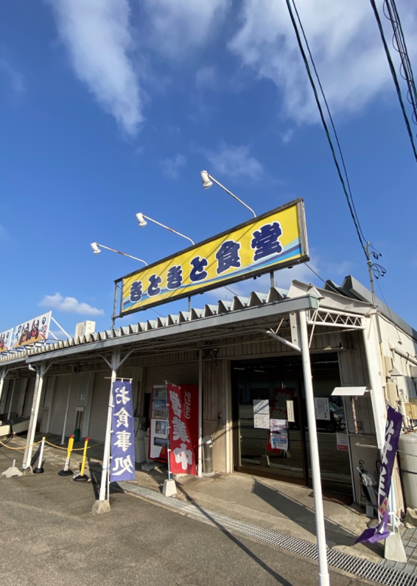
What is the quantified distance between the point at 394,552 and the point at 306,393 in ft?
8.44

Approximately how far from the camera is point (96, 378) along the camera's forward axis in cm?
1398

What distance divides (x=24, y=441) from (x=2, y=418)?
468 cm

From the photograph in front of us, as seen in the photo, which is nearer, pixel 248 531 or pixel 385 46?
pixel 385 46

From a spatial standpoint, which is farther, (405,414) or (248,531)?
(405,414)

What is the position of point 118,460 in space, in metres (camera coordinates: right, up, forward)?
(-1.82, -3.37, 6.31)

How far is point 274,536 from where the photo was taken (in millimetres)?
4887

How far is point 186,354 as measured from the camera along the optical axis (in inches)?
381

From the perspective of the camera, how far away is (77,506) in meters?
6.39

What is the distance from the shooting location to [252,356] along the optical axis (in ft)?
26.6

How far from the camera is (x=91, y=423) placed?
13.4 metres

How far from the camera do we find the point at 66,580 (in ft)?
12.3

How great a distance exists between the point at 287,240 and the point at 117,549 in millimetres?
5382

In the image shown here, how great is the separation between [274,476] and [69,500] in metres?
4.65

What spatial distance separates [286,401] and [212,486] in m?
2.63

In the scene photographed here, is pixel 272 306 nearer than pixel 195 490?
Yes

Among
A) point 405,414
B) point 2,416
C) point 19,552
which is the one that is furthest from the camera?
point 2,416

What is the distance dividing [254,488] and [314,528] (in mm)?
2102

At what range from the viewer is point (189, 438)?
828 cm

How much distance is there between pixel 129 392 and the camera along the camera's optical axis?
700 cm

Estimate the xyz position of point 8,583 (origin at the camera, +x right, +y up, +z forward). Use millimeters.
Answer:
(-2342, -3402, 3676)

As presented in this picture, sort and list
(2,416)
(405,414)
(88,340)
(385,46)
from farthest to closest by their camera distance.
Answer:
1. (2,416)
2. (88,340)
3. (405,414)
4. (385,46)

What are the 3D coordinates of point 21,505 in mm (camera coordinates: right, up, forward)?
(-3827, -4332, 6406)
